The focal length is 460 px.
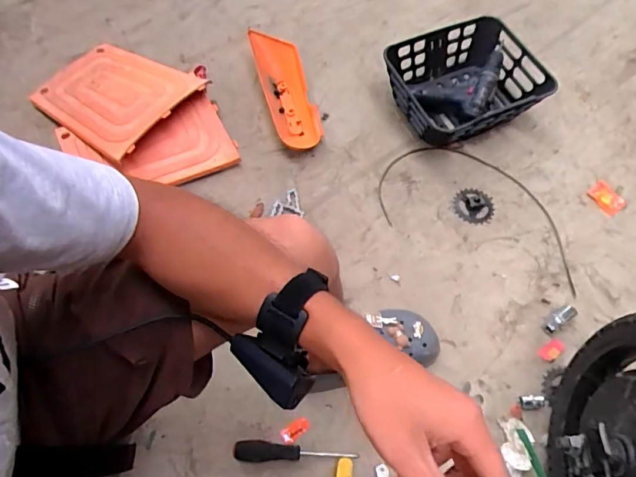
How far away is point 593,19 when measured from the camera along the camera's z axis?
123.5 centimetres

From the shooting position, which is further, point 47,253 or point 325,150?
point 325,150

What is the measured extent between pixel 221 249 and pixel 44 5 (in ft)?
4.265

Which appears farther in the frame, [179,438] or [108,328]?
[179,438]

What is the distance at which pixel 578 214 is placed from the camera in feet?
3.200

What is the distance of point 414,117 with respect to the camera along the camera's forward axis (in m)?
0.995

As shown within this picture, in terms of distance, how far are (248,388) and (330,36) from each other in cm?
88.8

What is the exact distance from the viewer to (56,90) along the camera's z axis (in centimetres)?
105.1

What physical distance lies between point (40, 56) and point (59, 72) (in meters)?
0.126

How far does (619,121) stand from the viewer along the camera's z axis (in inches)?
42.50

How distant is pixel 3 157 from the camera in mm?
281

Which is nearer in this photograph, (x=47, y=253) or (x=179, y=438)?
(x=47, y=253)

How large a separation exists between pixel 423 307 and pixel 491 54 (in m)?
0.623

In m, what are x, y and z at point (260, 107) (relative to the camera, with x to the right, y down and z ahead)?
(-0.135, -0.306, 1.068)

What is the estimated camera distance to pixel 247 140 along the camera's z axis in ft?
3.409

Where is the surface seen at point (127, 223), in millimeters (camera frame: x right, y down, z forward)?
(-147, -12, 354)

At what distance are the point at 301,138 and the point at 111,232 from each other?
717mm

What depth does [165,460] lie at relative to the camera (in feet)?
2.479

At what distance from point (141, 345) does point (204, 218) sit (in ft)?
0.456

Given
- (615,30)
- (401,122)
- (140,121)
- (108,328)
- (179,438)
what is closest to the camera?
(108,328)

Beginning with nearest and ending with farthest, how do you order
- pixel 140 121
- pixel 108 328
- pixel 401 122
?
pixel 108 328, pixel 140 121, pixel 401 122

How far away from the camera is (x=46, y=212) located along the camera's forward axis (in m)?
0.303

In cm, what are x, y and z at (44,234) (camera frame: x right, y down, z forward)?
(-18.2, -0.3, 30.6)
